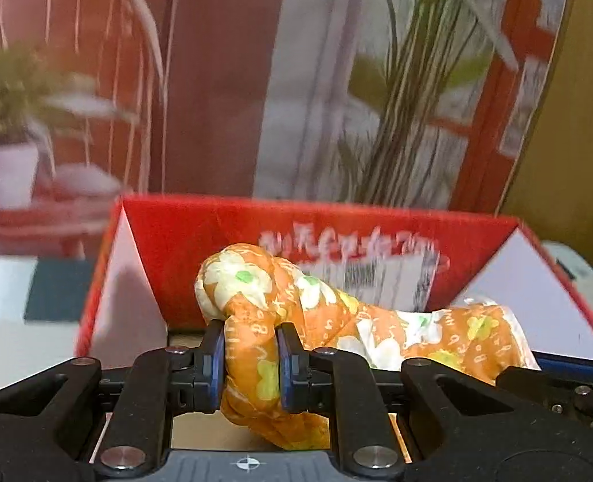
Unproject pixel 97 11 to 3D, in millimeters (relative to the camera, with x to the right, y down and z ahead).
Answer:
(-190, -226, 342)

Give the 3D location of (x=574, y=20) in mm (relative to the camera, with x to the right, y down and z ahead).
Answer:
(396, -295, 444)

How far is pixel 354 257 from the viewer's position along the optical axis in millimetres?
302

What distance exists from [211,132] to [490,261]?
0.32 m

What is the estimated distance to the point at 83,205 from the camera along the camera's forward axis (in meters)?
0.48

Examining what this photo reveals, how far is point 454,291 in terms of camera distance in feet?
1.13

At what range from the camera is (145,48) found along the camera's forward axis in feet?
1.25

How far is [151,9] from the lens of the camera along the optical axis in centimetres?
35.8

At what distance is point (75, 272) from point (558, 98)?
25.64 inches

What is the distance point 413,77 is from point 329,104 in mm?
109

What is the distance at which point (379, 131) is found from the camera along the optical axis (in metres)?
0.51

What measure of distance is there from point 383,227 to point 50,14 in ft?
1.21

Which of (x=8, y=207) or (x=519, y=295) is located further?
(x=8, y=207)

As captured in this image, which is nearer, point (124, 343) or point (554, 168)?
point (124, 343)

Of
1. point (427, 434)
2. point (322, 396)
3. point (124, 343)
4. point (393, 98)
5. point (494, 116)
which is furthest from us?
point (494, 116)

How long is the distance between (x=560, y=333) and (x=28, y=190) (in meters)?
0.55

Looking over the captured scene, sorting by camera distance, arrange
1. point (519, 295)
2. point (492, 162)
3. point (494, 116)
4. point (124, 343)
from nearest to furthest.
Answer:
point (124, 343) < point (519, 295) < point (494, 116) < point (492, 162)

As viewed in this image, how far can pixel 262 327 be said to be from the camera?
0.460 feet

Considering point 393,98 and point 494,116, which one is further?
point 494,116

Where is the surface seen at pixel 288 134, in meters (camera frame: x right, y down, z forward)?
(-0.008, -0.123, 0.489)

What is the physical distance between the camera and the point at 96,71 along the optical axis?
0.38m

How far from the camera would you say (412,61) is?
0.46 metres

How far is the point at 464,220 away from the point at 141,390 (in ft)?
0.91
